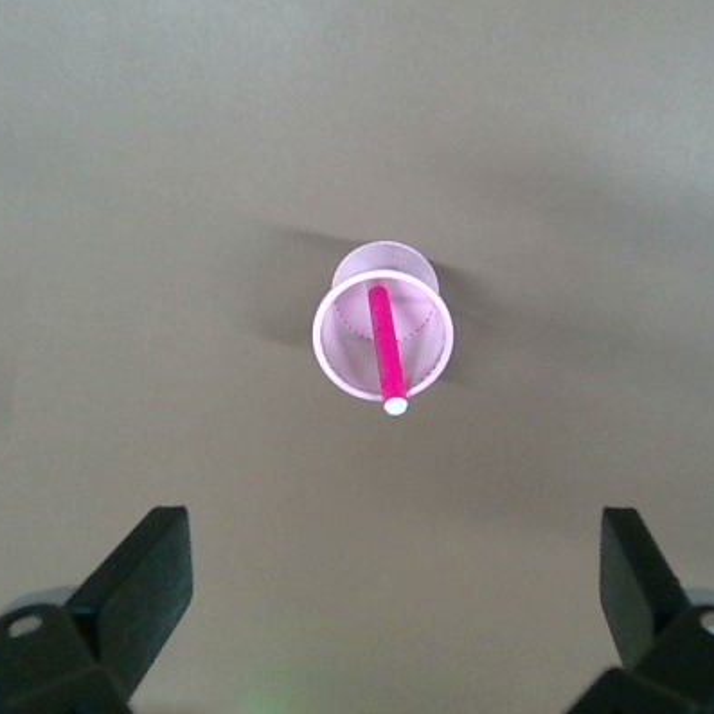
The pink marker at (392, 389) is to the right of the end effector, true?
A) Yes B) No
B) No
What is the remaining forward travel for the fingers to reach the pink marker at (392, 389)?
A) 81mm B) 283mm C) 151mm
B) 283mm
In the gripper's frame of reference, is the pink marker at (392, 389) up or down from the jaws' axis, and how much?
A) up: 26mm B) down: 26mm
B) down: 26mm
